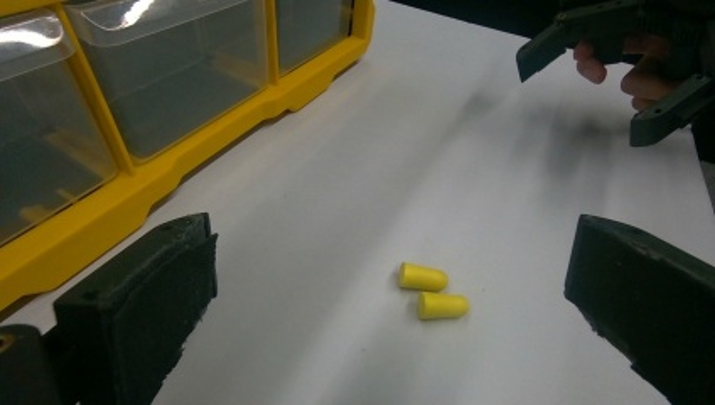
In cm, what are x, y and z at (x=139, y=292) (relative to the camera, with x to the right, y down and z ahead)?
(-3.7, 1.5, 6.1)

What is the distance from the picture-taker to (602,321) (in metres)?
0.079

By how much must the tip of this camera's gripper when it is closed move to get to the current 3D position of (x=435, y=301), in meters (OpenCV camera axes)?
(0.028, 0.040, 0.061)

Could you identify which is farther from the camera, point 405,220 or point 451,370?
point 405,220

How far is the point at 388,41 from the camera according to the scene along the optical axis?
40.9 cm

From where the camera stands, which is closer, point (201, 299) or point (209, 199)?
point (201, 299)

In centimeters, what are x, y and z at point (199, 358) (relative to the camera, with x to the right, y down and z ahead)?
(-6.8, 6.7, 15.8)

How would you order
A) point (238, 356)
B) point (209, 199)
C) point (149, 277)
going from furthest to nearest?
point (209, 199), point (238, 356), point (149, 277)

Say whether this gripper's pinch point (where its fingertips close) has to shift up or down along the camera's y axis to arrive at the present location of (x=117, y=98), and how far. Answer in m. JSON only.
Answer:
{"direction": "up", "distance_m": 0.056}

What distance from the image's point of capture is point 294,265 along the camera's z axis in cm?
19.6

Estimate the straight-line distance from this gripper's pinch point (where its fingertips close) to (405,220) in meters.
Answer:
0.115

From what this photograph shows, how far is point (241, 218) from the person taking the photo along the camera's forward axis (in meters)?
0.213

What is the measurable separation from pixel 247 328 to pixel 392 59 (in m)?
0.305

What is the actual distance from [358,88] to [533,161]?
0.526ft

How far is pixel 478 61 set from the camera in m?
0.397

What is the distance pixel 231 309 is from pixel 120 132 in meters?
0.103

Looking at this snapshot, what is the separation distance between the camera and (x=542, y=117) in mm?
331

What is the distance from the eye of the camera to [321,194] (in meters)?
0.234

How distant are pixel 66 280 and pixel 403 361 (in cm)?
16.6

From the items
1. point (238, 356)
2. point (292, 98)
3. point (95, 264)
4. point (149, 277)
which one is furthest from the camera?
point (292, 98)

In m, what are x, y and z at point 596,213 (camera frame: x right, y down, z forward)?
(0.164, 0.007, 0.250)

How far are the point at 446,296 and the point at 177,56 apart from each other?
183mm

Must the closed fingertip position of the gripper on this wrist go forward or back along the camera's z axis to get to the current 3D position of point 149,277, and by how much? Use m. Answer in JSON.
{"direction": "back", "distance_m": 0.050}

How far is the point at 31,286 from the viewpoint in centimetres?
16.1

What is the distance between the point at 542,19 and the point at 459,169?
15.32 inches

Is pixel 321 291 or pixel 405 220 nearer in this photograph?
pixel 321 291

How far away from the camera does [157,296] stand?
6.6 centimetres
